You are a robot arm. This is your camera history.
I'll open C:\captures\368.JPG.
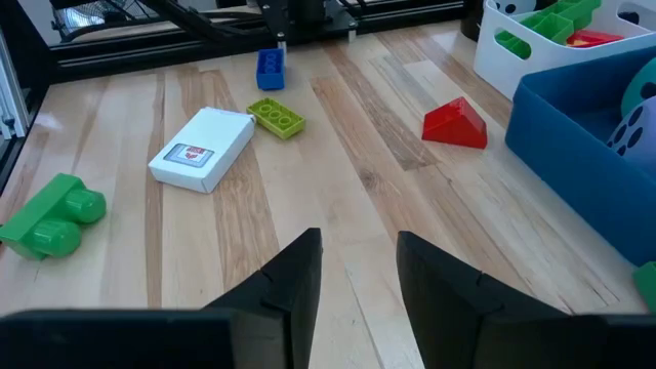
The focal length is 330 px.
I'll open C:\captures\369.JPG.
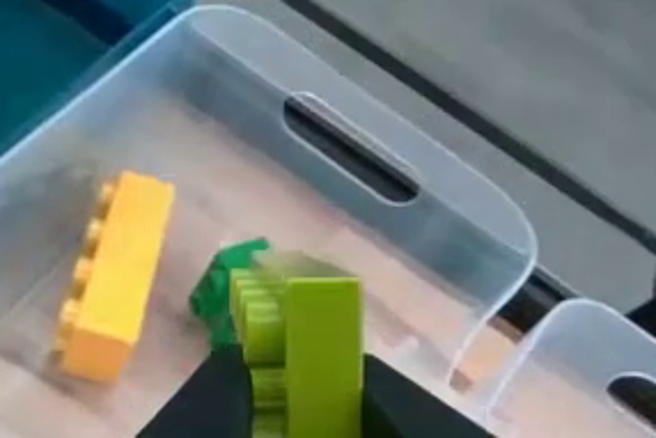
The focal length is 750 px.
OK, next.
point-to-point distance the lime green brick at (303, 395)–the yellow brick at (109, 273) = 15.1cm
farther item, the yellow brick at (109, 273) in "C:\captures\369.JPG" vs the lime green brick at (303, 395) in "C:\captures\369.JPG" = The yellow brick
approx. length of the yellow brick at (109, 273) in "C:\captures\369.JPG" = 7.2cm
